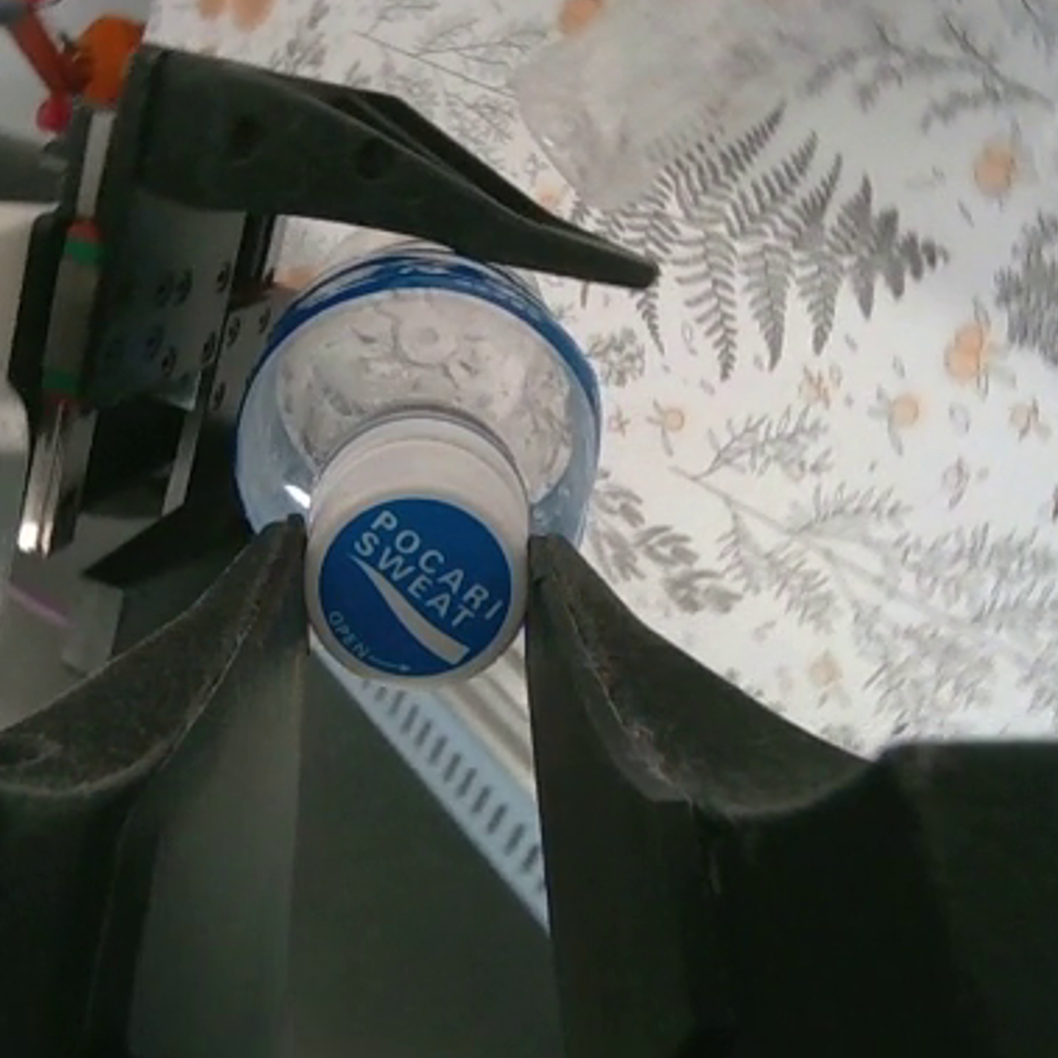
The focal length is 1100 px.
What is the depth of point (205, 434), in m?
0.232
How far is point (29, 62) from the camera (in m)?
0.728
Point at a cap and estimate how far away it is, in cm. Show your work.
Location: (420, 506)
Endpoints: (418, 414), (418, 682)
Size in pixels = 682 - 414 = 268 px
Actual size ≈ 3.6 cm
Depth = focal length · actual size / size in pixels = 1100 · 3.6 / 268 = 14.8 cm
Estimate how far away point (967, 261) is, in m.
0.348
